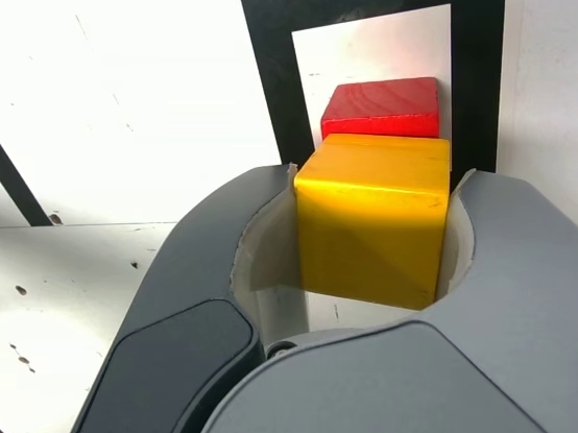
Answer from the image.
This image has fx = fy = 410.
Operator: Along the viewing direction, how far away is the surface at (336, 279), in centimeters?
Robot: 11.9 cm
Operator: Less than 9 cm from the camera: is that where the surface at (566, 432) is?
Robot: yep
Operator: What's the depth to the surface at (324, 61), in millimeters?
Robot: 168 mm
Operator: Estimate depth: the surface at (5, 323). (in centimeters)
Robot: 37.0 cm
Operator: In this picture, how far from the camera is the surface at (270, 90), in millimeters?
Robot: 181 mm
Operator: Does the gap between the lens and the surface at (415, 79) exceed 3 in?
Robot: yep
